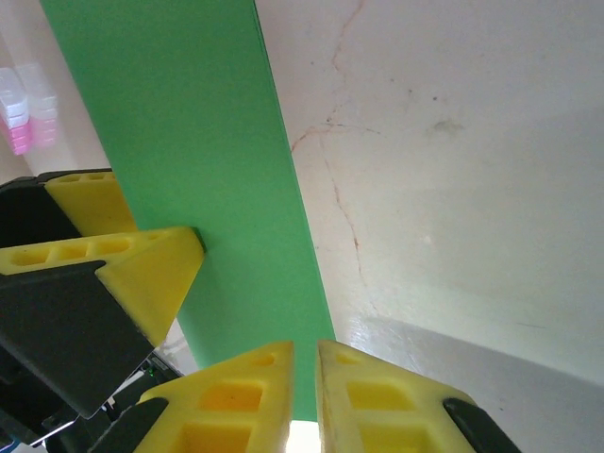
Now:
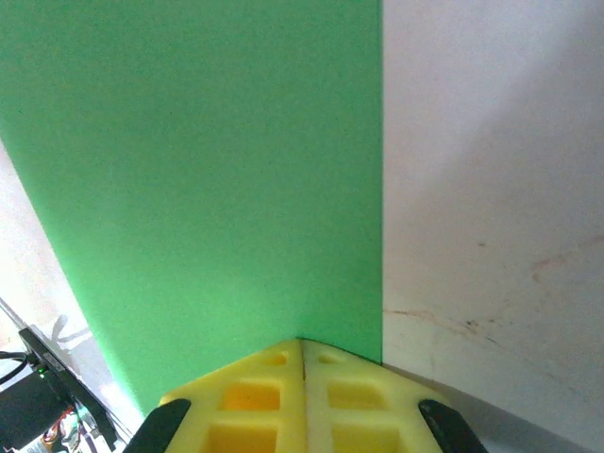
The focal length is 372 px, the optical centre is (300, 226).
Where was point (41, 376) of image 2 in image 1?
[151, 375]
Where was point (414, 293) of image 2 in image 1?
[301, 117]
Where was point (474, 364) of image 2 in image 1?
[341, 149]
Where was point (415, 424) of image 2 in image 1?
on the gripper
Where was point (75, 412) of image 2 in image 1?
hidden
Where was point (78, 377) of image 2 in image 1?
[178, 370]
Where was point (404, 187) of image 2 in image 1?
[274, 49]
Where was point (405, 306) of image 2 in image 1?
[301, 130]
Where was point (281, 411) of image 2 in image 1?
on the gripper
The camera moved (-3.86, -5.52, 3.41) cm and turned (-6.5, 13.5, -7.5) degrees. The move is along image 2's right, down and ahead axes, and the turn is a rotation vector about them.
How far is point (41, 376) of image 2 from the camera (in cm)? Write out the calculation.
In image 1: (151, 375)
Lens distortion: small
With the camera's turn undone = (151, 375) rotated by (6.5, -13.5, 7.5) degrees = (27, 316)
Shift in y = 316 - 376 = -60 px
Pixels from centre = 316 - 226 = 90 px
Depth = (focal length * move down - pixels from centre * move ahead) / shift = (372 * (-5.52) - 90 * 3.41) / (-60) = (-2053.44 - 306.9) / (-60) = -2360.34 / (-60) = 39.3 cm
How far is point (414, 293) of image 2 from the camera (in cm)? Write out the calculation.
In image 1: (301, 117)
Lens distortion: small
With the camera's turn undone = (301, 117) rotated by (6.5, -13.5, 7.5) degrees = (228, 61)
Shift in y = 61 - 293 = -232 px
Pixels from centre = 61 - 226 = -165 px
Depth = (focal length * move down - pixels from centre * move ahead) / shift = (372 * (-5.52) - (-165) * 3.41) / (-232) = (-2053.44 - (-562.65)) / (-232) = -1490.79 / (-232) = 6.4 cm
